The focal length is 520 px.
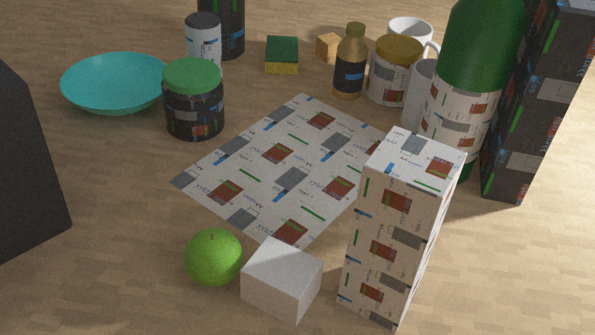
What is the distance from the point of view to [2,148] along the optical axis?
516mm

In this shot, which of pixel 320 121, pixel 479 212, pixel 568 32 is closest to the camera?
pixel 568 32

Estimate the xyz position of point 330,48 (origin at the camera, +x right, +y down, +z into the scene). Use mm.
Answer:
(60, -215, 947)

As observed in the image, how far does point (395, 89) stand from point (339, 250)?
32.4 centimetres

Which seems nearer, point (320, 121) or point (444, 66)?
point (444, 66)

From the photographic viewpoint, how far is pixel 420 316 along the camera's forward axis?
572 millimetres

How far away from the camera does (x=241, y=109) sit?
0.840 metres

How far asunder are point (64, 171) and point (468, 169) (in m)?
0.553

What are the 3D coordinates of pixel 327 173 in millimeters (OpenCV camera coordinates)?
(43, 8, 738)

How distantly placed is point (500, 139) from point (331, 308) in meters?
0.314

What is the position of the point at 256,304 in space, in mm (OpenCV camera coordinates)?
(-44, 148, 564)

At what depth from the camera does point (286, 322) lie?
1.818 feet

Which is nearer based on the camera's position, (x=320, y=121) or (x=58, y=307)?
(x=58, y=307)

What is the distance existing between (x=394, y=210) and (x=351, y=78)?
1.422 feet

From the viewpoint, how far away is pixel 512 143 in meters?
0.653

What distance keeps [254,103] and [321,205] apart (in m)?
0.248

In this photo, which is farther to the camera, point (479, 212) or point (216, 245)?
point (479, 212)

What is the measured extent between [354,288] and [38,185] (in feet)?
1.177

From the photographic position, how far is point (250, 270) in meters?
0.540

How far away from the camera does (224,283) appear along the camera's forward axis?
1.854 ft

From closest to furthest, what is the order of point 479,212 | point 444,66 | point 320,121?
point 444,66 < point 479,212 < point 320,121

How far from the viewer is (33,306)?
55.1 centimetres

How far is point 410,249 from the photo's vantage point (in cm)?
47.2
